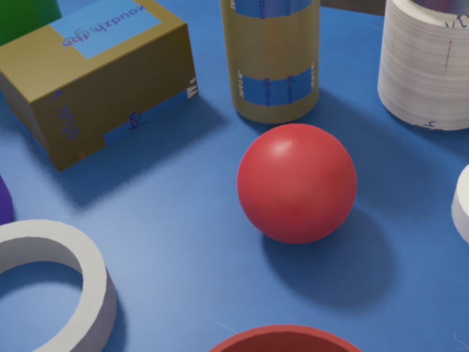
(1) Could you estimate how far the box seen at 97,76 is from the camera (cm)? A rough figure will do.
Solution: 40 cm
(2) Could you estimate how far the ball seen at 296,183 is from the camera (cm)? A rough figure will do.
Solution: 32 cm
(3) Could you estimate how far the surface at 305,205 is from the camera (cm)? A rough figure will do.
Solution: 32 cm
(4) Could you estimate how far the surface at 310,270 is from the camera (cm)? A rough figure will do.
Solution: 35 cm
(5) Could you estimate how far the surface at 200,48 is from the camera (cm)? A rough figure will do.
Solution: 51 cm
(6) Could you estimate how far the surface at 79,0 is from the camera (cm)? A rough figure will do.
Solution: 57 cm
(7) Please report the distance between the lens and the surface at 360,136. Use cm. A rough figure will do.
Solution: 42 cm
